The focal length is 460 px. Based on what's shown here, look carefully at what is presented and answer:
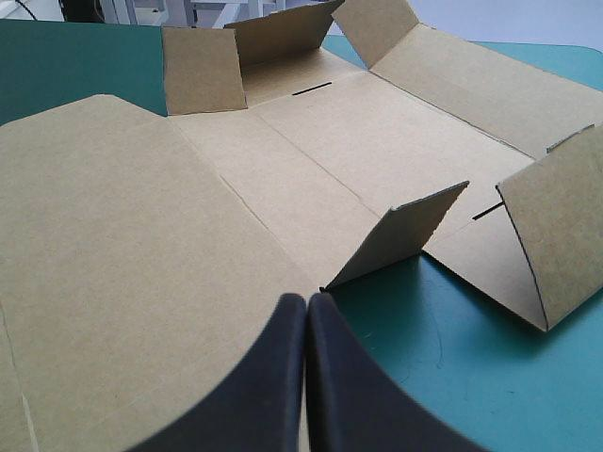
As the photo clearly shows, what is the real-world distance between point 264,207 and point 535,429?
251mm

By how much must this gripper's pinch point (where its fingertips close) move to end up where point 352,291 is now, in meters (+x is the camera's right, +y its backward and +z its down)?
(0.037, -0.213, 0.031)

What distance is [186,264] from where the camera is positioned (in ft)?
1.16

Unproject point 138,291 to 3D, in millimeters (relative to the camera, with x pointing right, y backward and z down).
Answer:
(-115, -333, 62)

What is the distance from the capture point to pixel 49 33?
708mm

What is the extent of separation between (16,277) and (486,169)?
0.41 m

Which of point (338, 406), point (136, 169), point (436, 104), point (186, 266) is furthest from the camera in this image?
point (436, 104)

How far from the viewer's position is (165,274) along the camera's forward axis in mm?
345

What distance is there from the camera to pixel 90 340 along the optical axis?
0.30m

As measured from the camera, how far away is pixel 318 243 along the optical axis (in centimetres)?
37.3

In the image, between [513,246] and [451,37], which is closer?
[513,246]

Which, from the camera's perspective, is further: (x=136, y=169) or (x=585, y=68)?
(x=585, y=68)

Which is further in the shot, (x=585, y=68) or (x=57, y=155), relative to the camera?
(x=585, y=68)

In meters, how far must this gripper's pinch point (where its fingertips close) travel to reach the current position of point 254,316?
0.20

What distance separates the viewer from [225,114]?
535mm

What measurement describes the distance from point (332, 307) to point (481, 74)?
1.618ft

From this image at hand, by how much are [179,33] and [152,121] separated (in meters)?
0.10

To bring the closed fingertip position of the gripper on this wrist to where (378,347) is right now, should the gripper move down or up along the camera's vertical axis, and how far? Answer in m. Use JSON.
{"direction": "down", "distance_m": 0.060}

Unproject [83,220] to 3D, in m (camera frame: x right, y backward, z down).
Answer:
(-0.181, -0.391, 0.014)

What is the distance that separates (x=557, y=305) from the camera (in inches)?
11.81

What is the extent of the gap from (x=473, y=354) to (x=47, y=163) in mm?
409

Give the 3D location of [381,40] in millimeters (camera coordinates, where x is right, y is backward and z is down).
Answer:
(104, -600, -210)

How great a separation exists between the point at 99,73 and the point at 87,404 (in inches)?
18.19

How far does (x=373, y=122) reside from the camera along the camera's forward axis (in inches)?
20.39

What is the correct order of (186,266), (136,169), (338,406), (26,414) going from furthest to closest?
1. (136,169)
2. (186,266)
3. (26,414)
4. (338,406)

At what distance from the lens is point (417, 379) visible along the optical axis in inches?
11.15

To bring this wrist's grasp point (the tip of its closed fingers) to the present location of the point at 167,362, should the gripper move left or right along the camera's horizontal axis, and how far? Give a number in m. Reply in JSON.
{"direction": "left", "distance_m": 0.083}
